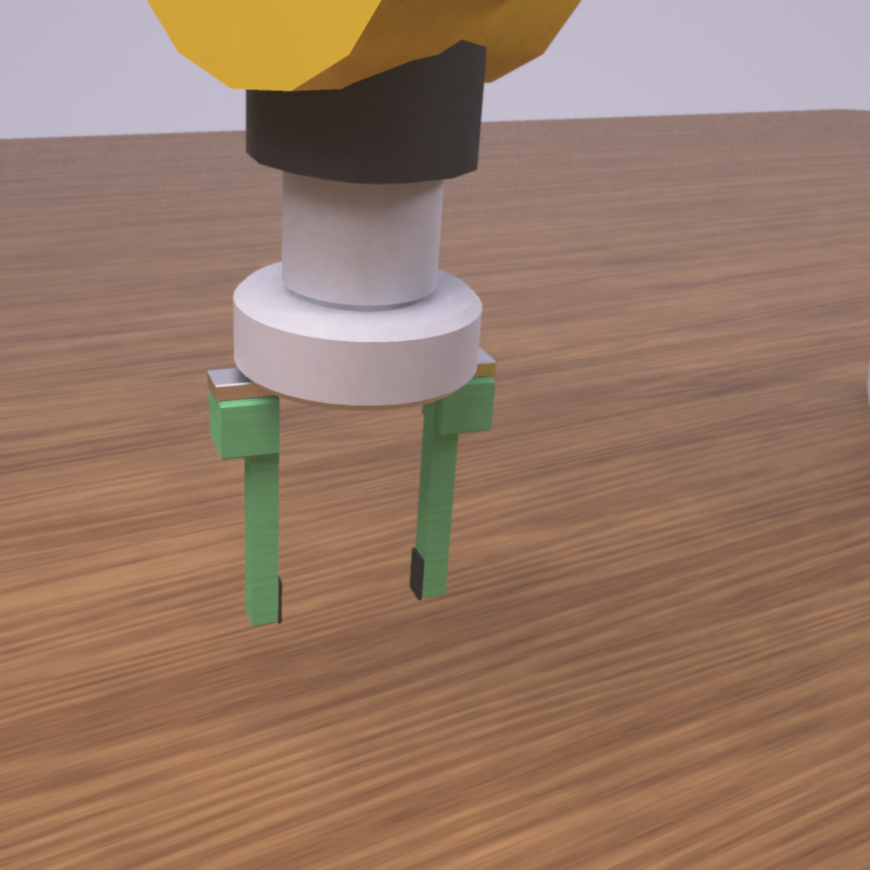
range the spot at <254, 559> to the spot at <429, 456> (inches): 2.9
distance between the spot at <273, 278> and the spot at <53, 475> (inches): 19.1
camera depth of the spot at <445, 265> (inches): 63.5
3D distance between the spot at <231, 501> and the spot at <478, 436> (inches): 8.7
